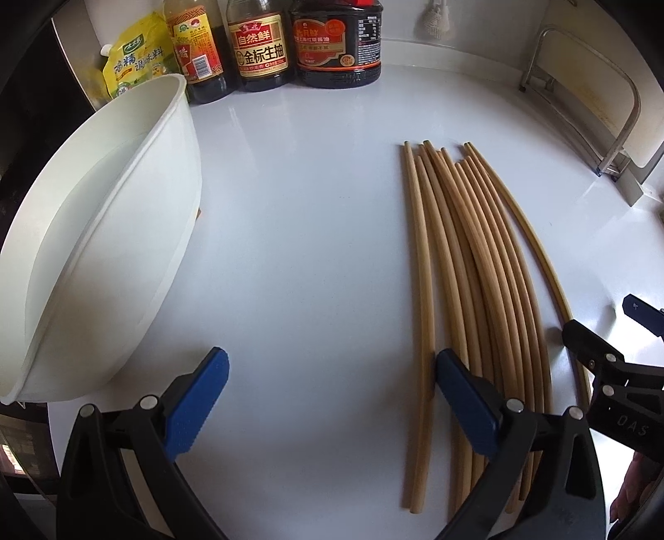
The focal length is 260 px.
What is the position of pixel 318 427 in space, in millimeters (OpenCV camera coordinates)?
(-6, 69, 104)

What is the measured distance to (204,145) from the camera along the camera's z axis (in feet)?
0.641

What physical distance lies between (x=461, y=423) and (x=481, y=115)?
11.62 inches

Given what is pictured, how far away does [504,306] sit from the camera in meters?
0.117

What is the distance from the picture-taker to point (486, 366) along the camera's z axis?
10.6cm

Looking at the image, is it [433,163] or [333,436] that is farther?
[433,163]

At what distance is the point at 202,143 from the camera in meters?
0.197

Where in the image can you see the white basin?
[104, 233]

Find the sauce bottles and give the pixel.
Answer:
(332, 46)

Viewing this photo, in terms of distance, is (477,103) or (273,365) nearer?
(273,365)

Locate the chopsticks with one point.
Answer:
(477, 266)

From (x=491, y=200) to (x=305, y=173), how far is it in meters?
0.132

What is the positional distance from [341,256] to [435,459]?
0.392 feet

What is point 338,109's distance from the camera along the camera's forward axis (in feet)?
0.671

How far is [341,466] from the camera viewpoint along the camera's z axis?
0.313 feet

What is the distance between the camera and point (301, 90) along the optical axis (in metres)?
0.229

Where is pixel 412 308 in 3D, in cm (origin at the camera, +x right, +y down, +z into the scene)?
(4.2, 1.5, 12.6)

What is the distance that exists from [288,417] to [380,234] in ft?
0.360

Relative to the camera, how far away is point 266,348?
0.120 meters

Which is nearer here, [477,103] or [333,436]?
[333,436]
